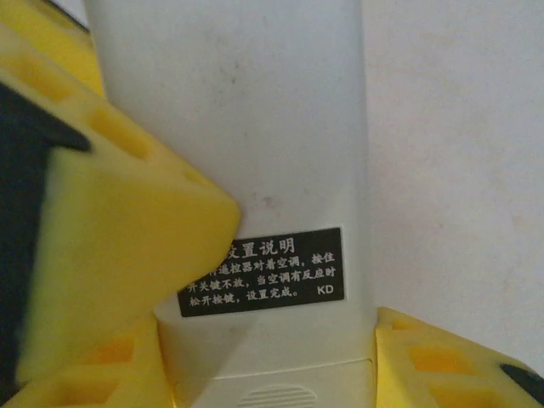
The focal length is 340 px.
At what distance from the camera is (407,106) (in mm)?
154

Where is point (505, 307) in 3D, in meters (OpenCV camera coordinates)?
(0.096, 0.042, 0.135)

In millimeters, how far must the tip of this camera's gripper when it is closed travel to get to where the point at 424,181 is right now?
98

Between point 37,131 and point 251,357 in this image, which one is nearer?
point 37,131

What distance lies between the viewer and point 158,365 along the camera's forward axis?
0.065 metres

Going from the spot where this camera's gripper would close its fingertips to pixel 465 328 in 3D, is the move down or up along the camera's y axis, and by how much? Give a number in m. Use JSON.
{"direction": "down", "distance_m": 0.019}

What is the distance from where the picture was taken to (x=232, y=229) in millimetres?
67

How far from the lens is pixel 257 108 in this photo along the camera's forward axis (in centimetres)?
6.7

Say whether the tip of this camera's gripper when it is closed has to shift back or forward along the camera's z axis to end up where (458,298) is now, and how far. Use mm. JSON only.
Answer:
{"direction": "forward", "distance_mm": 47}

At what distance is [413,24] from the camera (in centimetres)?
15.6

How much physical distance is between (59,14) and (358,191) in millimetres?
79

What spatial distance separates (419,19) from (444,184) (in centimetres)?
7.8

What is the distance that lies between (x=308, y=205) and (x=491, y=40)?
136 mm

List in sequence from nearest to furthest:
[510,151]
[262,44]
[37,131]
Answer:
[37,131] < [262,44] < [510,151]

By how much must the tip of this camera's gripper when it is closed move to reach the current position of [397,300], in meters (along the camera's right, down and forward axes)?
(0.055, 0.009, 0.055)

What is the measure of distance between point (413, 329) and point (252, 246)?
4.2cm

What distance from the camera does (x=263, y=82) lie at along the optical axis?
66mm

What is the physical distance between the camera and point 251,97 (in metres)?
0.067

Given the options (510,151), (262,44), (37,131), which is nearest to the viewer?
(37,131)

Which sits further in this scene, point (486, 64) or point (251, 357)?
point (486, 64)

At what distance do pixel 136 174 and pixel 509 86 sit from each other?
161 mm

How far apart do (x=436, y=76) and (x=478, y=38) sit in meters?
0.022

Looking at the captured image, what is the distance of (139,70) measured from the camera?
2.59 inches

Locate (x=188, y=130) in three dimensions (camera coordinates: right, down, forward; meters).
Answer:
(-0.017, -0.015, 0.069)

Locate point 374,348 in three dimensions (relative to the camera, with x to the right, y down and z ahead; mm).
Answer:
(22, 31, 72)

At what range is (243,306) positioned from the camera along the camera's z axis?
0.074 meters

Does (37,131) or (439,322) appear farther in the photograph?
(439,322)
